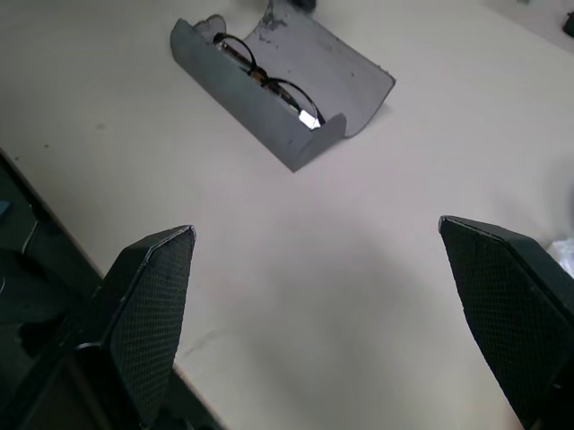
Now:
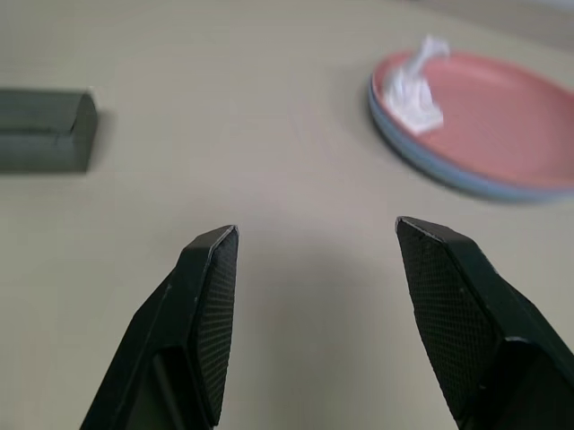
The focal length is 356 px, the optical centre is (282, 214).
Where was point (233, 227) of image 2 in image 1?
on the gripper
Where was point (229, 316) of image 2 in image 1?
on the gripper
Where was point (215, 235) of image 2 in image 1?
on the gripper
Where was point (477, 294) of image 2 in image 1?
on the gripper
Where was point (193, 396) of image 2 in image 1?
on the gripper
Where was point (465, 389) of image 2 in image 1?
on the gripper
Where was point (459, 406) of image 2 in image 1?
on the gripper
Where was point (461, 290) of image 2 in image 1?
on the gripper
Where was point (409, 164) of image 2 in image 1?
out of view
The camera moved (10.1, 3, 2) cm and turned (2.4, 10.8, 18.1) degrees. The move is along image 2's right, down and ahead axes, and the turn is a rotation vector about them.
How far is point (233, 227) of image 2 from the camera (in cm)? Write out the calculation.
Same point in image 1: it moves with the camera, so can't triangulate
Depth by eye ≈ 9.4 cm
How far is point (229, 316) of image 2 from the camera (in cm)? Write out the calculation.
Same point in image 1: it moves with the camera, so can't triangulate
Depth by eye ≈ 8.5 cm
